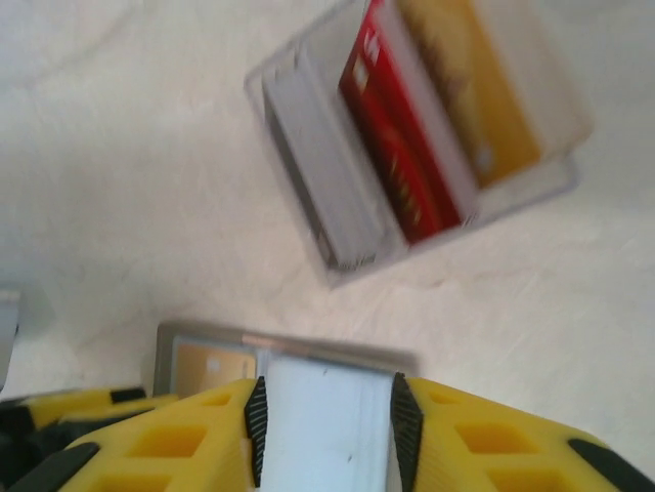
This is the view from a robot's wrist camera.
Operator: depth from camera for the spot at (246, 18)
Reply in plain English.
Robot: Estimated at 23.0 centimeters.
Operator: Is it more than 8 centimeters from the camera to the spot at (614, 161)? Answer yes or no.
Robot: Yes
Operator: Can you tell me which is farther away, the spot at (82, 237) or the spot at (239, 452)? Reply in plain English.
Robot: Probably the spot at (82, 237).
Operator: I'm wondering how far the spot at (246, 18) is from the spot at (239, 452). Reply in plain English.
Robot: They're about 23.3 centimeters apart.
